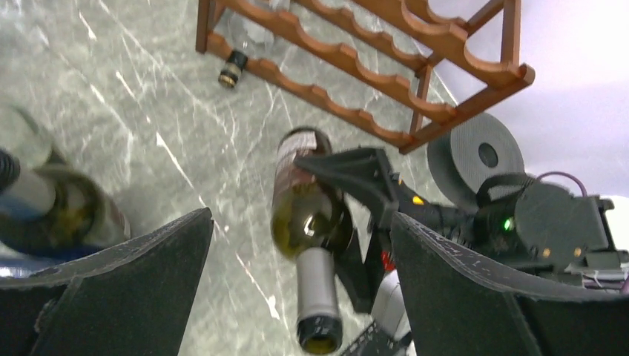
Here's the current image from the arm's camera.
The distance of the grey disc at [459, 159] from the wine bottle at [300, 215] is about 0.45 m.
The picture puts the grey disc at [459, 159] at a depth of 0.60 m.
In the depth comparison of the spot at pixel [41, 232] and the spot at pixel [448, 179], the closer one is the spot at pixel [41, 232].
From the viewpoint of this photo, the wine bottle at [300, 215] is 0.27 m away.
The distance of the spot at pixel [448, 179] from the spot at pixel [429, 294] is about 0.60 m.
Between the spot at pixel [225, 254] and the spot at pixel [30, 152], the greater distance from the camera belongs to the spot at pixel [225, 254].
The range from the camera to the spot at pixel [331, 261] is 0.25 m.
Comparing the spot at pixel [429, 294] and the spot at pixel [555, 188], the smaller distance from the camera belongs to the spot at pixel [429, 294].
